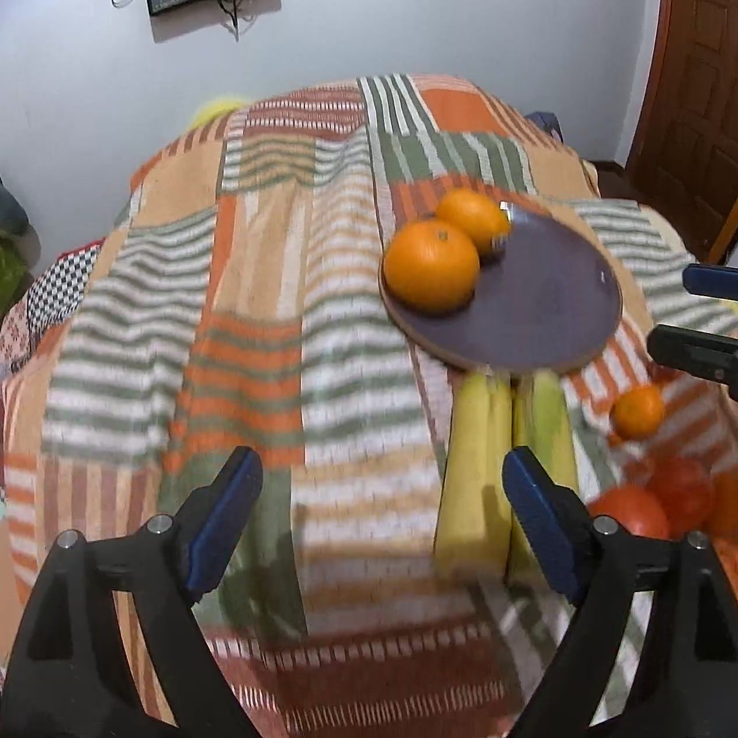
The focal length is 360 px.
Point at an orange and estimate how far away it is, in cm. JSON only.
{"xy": [429, 262], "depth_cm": 22.2}
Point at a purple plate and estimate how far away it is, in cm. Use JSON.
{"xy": [546, 306], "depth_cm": 25.3}
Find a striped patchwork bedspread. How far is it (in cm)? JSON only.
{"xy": [228, 319], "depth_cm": 24.5}
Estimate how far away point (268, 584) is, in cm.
14.5
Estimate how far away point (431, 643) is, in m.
0.123
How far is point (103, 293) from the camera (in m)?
0.241
